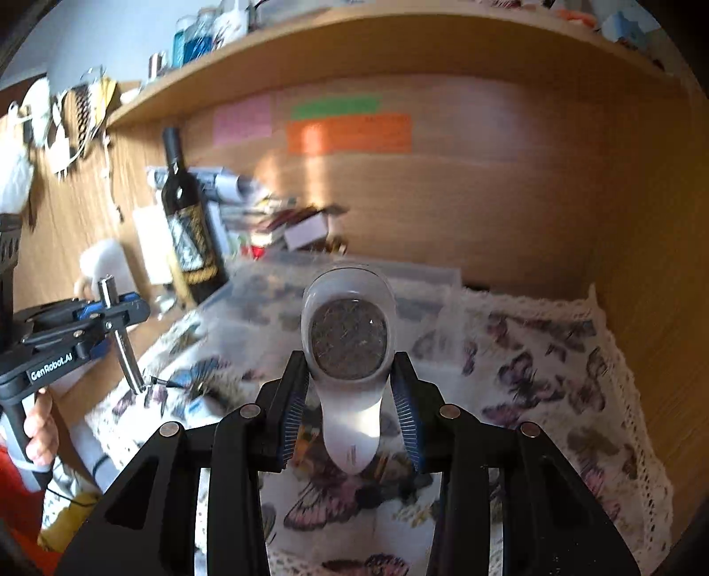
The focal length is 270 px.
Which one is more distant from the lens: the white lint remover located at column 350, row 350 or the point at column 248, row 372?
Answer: My answer is the point at column 248, row 372.
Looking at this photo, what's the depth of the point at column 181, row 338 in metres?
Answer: Approximately 0.328 m.
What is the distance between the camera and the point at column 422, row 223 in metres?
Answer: Close to 0.414 m.
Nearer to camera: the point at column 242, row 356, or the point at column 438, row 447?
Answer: The point at column 438, row 447 is closer to the camera.
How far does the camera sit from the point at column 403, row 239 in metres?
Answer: About 0.438 m.
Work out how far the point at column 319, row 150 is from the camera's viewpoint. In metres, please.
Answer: Around 0.405 m.
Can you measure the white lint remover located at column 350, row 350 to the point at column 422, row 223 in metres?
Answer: I get 0.355 m.
